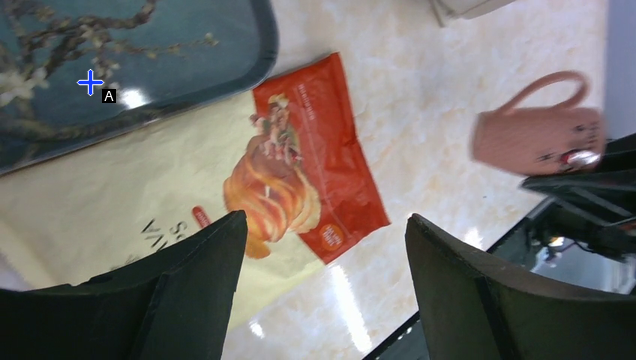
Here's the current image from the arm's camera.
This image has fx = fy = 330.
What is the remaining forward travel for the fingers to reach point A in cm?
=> about 11.2 cm
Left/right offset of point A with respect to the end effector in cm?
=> left: 16.1 cm
